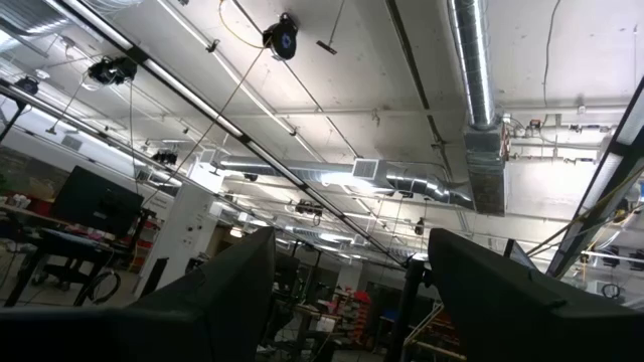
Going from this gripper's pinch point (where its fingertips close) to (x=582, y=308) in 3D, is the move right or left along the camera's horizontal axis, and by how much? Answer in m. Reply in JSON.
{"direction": "right", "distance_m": 0.035}

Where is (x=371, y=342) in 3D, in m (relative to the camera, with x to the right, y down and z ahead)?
(0.631, 2.136, 4.379)

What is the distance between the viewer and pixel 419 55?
7.923 ft

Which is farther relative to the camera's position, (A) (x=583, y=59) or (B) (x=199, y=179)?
(B) (x=199, y=179)

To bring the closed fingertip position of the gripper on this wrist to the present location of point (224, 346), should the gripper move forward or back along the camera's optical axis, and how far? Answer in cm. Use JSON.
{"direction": "back", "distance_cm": 4.5}

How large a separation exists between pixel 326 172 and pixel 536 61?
7.912 feet

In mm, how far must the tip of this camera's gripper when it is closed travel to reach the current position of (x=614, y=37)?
2555

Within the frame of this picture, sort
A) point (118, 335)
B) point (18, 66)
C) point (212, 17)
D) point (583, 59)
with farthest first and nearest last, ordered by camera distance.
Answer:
point (18, 66)
point (212, 17)
point (583, 59)
point (118, 335)

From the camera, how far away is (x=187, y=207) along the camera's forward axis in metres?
4.561

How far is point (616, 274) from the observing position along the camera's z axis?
3.916m

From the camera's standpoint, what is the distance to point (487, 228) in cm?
455.3

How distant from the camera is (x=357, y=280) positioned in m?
4.971

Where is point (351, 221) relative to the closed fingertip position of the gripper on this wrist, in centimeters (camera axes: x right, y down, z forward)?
(41.3, 57.6, 507.9)

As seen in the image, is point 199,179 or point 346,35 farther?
point 199,179

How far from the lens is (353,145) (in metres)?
3.818

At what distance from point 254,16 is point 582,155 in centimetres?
296.5

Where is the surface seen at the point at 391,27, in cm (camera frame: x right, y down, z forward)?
(46.8, -109.7, 226.9)

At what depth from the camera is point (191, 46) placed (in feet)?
9.981

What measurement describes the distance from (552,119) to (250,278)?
10.098ft

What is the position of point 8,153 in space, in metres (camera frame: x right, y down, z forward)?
(-3.917, -0.383, 3.994)

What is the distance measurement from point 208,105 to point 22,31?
5.591 ft

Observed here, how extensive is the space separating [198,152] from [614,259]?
564.8 cm

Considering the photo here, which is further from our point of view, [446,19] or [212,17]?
[212,17]

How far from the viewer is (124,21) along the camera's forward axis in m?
2.992

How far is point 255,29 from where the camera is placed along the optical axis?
104.62 inches

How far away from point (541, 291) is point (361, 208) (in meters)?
5.277

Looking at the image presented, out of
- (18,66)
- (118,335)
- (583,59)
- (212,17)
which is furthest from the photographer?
(18,66)
